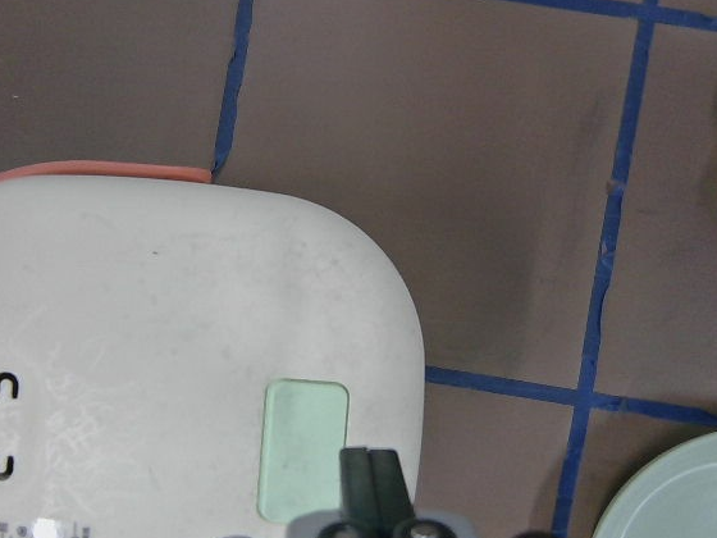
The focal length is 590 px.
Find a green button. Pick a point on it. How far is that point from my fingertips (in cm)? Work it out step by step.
Where the fingertips would meet: pixel (369, 488), depth ≈ 16.0 cm
Green button: pixel (305, 411), depth ≈ 18.3 cm
Ahead = object depth - fingertip depth = 18.3 - 16.0 = 2.3 cm
Right of the fingertips ≈ -1.8 cm
Down from the fingertips ≈ -1.5 cm
Distance = √(ahead² + right² + down²) = √(2.3² + (-1.8)² + (-1.5)²) = 3.3 cm
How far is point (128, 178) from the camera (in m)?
0.196
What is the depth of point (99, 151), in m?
0.369
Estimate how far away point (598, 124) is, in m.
0.363
